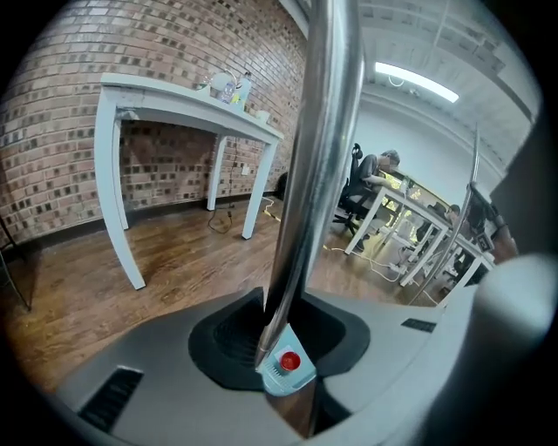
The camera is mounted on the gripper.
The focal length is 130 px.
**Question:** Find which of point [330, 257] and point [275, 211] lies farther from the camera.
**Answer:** point [275, 211]

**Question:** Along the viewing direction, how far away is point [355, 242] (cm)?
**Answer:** 117.4

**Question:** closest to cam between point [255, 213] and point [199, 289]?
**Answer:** point [199, 289]

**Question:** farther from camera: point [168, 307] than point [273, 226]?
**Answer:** no

